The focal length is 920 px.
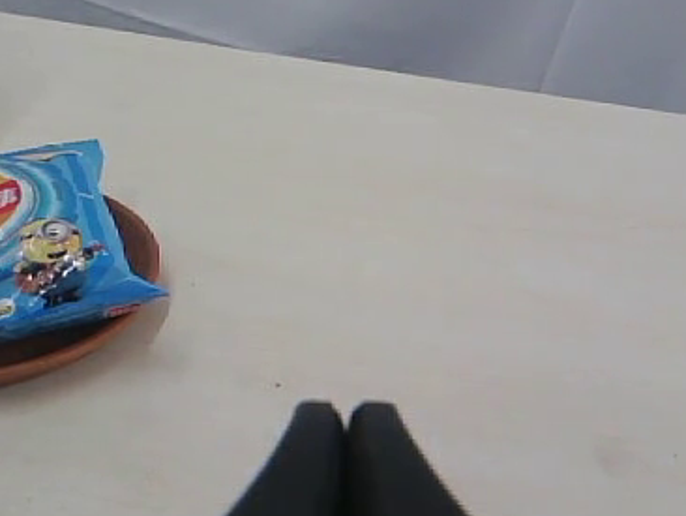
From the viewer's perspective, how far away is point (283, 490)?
3.70 inches

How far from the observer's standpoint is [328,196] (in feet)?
1.746

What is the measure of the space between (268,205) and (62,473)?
21.2 centimetres

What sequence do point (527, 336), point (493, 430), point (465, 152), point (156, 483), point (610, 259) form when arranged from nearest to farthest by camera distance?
point (156, 483) → point (493, 430) → point (527, 336) → point (610, 259) → point (465, 152)

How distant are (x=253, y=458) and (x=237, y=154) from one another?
24.4 cm

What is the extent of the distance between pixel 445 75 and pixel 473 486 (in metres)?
0.610

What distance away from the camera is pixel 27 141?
0.539m

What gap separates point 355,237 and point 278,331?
9.3 centimetres

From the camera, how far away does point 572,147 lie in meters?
0.624

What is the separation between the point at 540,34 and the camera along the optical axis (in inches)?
33.55

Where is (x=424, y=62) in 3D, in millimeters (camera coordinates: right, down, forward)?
(80, -192, 910)

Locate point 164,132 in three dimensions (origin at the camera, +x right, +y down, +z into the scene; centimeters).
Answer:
(-11.1, -7.8, 57.1)

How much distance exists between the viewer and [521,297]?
18.62 inches

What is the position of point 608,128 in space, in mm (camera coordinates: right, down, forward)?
(186, -91, 654)

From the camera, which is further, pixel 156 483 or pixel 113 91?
pixel 113 91

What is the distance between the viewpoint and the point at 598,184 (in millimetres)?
583

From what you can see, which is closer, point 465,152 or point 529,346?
point 529,346

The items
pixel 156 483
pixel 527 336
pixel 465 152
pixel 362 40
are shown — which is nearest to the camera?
pixel 156 483

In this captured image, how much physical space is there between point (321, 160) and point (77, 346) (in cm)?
23.3

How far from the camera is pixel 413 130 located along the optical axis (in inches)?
24.26

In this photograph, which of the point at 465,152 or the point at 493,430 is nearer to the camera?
the point at 493,430

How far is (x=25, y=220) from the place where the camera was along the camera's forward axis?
0.381 m

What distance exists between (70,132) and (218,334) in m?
0.207
